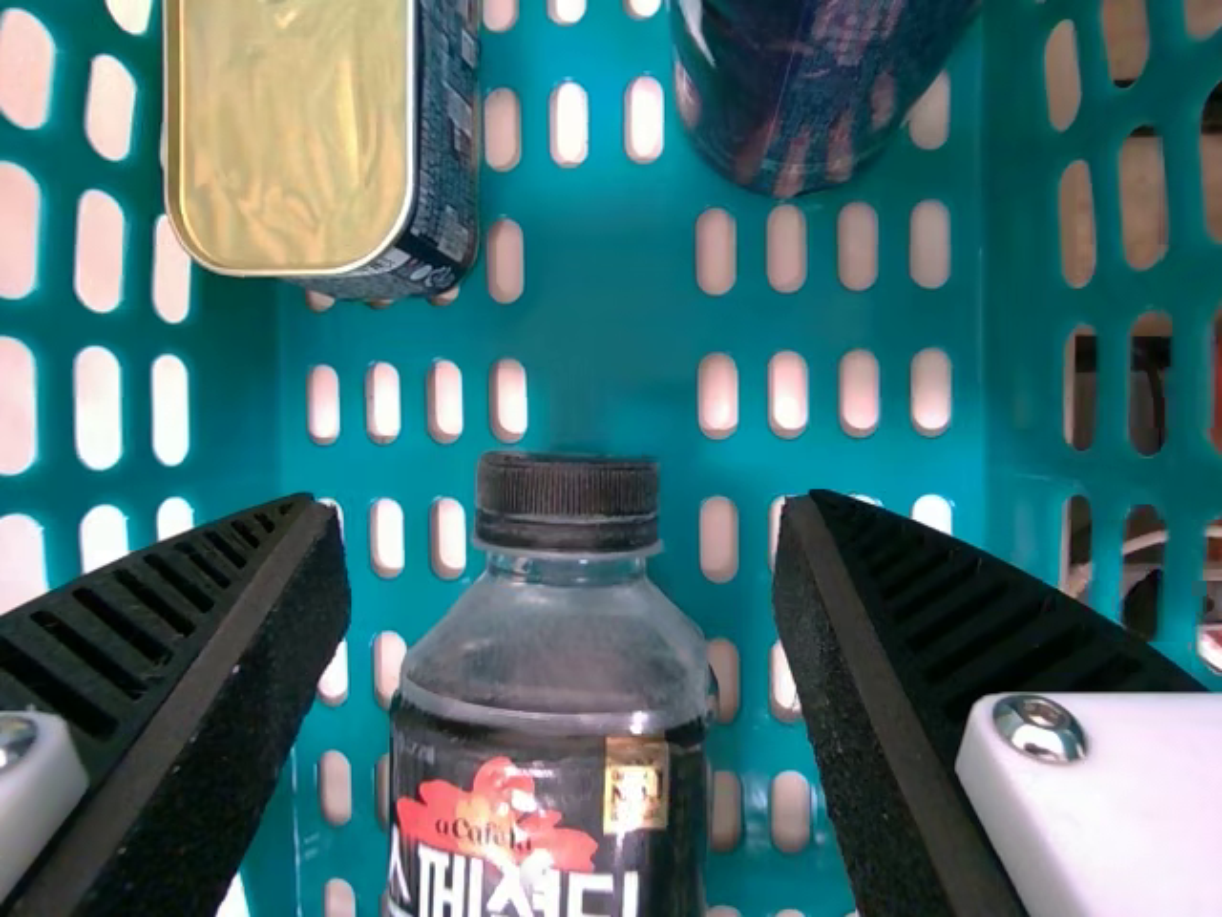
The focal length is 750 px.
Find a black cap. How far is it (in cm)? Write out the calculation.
Pixel: (541, 501)
Endpoints: (476, 498), (657, 508)
Span in the image = √((657 − 476)² + (508 − 498)²) = 181 px
Actual span ≈ 3.7 cm
Distance from the camera = focal length × actual span ÷ span in the image = 750 × 3.7 ÷ 181 = 15.3 cm
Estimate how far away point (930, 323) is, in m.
0.19
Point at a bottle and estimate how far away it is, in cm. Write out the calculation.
Pixel: (548, 711)
Endpoints: (399, 683), (708, 689)
Span in the image = √((708 − 399)² + (689 − 683)²) = 309 px
Actual span ≈ 6.1 cm
Distance from the camera = focal length × actual span ÷ span in the image = 750 × 6.1 ÷ 309 = 14.8 cm
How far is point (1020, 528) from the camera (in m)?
0.17
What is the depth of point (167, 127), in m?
0.16
